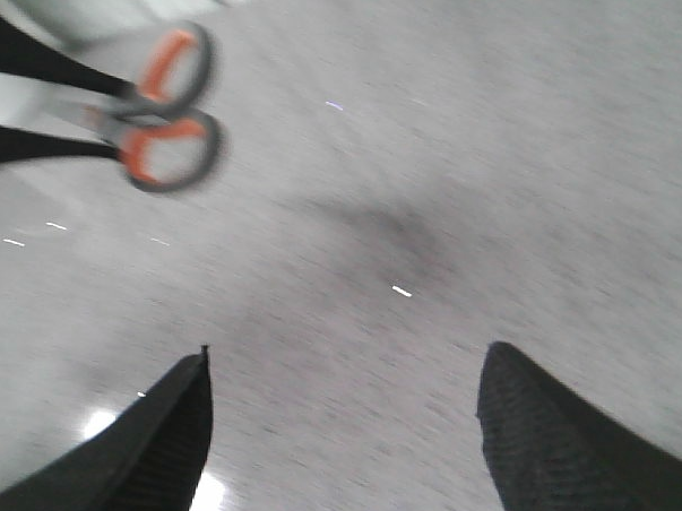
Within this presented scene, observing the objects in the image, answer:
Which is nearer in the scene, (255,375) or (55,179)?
(255,375)

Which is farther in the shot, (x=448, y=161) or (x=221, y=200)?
(x=221, y=200)

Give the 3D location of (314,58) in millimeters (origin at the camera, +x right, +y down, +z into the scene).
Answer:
(-28, -209, 584)

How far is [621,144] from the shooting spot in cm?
34.5

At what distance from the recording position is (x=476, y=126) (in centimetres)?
41.6

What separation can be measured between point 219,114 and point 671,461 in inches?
23.96

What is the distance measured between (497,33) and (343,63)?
15.9 cm

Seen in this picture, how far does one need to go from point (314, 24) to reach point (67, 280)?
392 millimetres

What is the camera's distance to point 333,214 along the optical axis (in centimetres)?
44.4

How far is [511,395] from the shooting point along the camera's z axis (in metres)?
0.096

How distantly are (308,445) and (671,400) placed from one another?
0.200m

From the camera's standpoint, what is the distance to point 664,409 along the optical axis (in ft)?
0.856

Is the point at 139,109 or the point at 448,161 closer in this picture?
the point at 139,109

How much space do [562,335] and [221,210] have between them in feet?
1.094

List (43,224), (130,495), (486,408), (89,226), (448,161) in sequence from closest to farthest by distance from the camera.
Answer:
1. (130,495)
2. (486,408)
3. (448,161)
4. (89,226)
5. (43,224)

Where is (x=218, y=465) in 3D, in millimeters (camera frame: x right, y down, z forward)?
(-81, 139, 376)

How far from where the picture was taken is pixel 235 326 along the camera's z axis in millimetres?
434

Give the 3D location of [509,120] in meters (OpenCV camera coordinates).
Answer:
(0.123, -0.099, 0.402)

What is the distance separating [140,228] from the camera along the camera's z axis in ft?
1.906

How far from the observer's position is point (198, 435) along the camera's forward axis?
0.336 feet

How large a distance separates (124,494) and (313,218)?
0.385 meters

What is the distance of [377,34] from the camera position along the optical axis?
546mm

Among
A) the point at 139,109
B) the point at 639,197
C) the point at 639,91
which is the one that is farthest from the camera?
the point at 639,91
